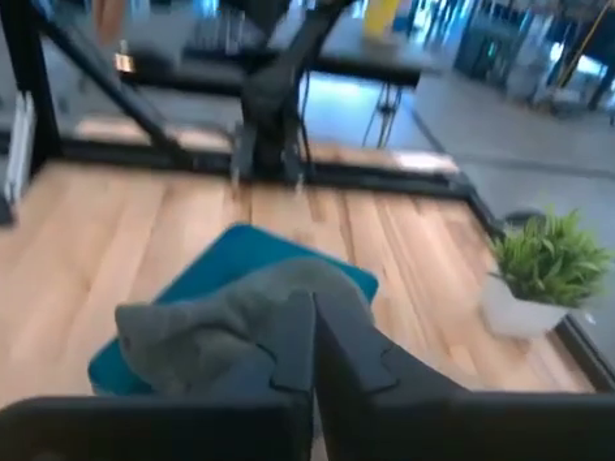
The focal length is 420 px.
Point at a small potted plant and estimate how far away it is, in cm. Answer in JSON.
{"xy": [553, 261], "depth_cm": 43.9}
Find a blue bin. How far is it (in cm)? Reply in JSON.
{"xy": [245, 249], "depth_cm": 49.2}
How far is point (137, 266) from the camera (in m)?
0.53
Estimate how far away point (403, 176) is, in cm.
79.0
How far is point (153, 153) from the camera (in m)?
0.73
